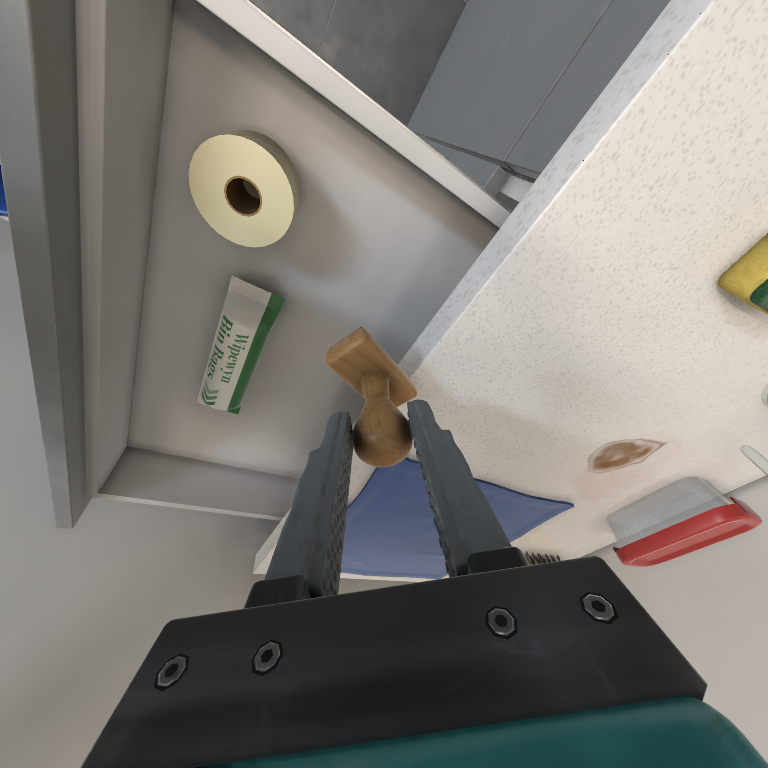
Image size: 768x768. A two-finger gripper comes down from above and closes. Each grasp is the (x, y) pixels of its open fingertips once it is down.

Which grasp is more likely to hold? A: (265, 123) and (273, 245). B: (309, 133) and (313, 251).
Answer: A

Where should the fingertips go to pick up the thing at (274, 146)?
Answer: [[200, 129], [292, 236]]

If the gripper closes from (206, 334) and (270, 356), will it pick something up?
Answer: Yes

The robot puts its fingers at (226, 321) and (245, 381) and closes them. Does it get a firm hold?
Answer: No

